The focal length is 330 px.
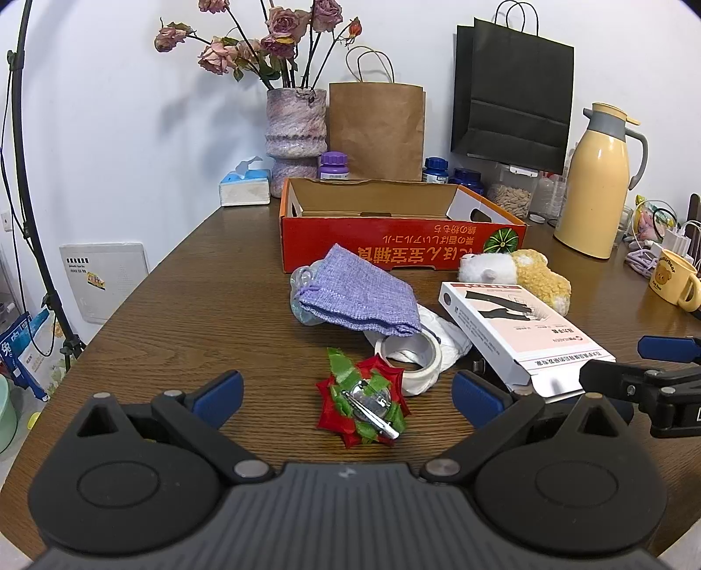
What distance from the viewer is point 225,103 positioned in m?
0.663

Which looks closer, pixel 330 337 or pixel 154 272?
pixel 330 337

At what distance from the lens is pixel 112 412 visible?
69 millimetres

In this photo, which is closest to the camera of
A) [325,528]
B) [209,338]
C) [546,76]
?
[325,528]

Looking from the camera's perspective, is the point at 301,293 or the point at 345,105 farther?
the point at 345,105

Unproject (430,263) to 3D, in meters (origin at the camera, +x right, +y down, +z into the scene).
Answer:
(0.104, -0.037, 0.409)

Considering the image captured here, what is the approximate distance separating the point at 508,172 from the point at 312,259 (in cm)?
52.7

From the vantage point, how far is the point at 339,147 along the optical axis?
2.204ft

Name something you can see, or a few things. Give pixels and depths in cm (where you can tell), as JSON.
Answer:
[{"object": "purple cloth pouch", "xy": [355, 294], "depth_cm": 26.6}, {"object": "clear cup", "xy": [305, 317]}, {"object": "yellow mug", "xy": [670, 281]}, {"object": "tape roll", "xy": [420, 357], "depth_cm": 25.2}, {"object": "orange cardboard tray", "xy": [394, 233], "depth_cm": 37.8}, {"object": "brown table", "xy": [197, 316], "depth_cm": 30.8}]

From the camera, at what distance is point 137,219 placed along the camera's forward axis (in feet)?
2.659

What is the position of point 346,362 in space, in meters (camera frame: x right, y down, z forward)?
(-0.001, 0.043, 0.201)

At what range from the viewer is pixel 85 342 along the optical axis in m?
1.075

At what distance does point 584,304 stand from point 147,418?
0.488 m

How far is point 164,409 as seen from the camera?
7.9 cm

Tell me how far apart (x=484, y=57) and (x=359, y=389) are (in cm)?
69.7

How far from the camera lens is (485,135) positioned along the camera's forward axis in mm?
593

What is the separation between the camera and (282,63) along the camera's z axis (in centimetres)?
51.0

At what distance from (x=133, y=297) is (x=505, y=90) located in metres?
0.766
